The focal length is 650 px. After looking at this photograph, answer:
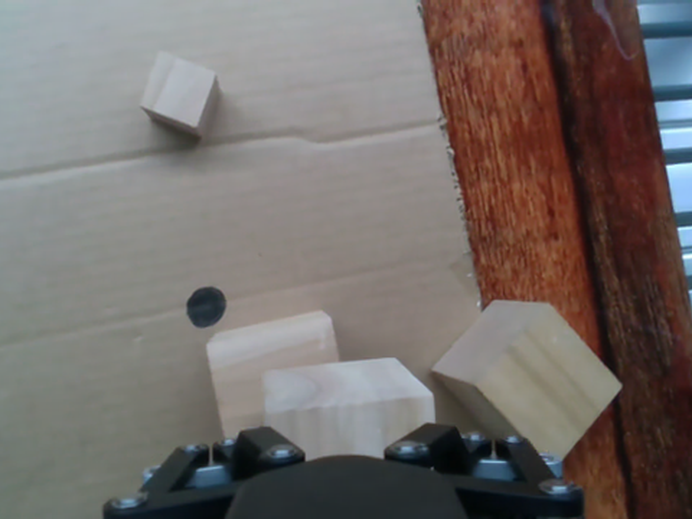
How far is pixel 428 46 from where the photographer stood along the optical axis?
0.386 meters

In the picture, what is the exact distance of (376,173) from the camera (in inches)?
14.84

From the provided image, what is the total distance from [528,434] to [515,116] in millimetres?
188

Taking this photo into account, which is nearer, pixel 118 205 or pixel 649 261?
pixel 118 205

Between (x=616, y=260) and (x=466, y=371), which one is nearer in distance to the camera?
(x=466, y=371)

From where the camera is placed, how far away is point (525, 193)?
393 millimetres

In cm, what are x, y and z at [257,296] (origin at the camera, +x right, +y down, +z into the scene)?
(-5.0, 2.1, 36.7)

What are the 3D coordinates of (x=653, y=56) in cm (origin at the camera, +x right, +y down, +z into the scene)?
(19.2, -12.6, 40.5)

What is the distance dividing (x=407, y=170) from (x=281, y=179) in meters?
0.073

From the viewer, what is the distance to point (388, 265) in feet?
1.236

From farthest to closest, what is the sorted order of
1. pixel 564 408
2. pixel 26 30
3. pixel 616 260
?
pixel 616 260 → pixel 26 30 → pixel 564 408

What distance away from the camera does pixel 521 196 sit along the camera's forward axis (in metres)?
0.393

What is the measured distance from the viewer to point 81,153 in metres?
0.358

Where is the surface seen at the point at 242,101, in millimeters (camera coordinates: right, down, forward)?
(-58, -89, 367)

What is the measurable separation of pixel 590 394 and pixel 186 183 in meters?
0.242

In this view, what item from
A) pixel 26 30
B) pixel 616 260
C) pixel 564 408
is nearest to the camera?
pixel 564 408

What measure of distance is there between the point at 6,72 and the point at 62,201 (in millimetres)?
75

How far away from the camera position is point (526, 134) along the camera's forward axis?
0.393 metres

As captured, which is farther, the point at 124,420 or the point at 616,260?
the point at 616,260

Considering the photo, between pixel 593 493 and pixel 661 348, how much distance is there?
9.8 centimetres

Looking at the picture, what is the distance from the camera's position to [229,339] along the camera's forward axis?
31.0cm

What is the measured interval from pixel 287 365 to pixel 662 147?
27.2cm

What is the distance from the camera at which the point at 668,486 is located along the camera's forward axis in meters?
0.401
